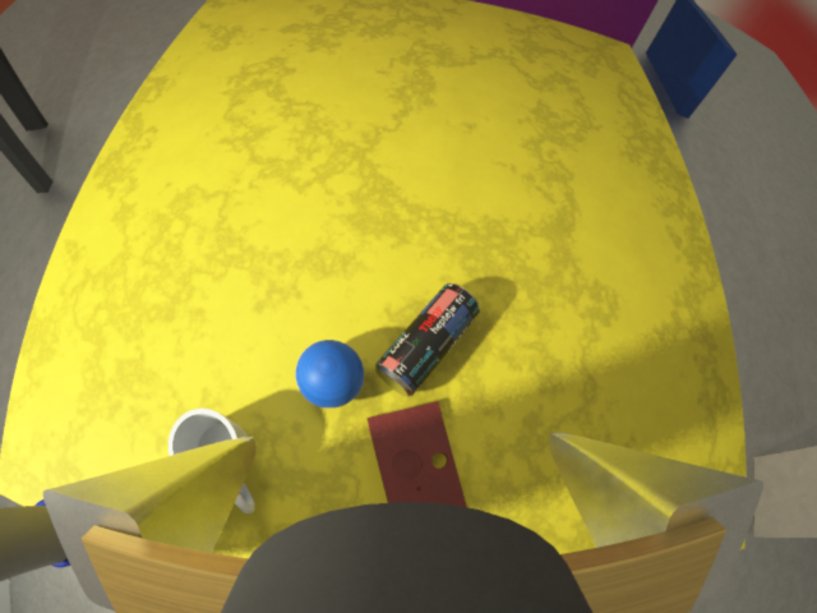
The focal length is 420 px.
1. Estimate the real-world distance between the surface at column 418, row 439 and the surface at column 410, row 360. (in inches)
3.6
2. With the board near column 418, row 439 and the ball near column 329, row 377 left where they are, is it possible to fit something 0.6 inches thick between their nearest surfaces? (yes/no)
yes
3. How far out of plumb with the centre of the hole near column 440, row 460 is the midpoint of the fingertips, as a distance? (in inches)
2.8
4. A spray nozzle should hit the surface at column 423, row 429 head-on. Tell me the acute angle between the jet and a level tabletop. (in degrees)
90
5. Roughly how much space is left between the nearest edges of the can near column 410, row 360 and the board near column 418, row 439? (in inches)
0.5
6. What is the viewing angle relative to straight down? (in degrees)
23
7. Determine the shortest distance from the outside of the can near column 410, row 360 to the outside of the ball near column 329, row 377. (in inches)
0.5
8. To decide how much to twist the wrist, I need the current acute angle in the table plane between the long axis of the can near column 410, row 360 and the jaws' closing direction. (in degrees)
50
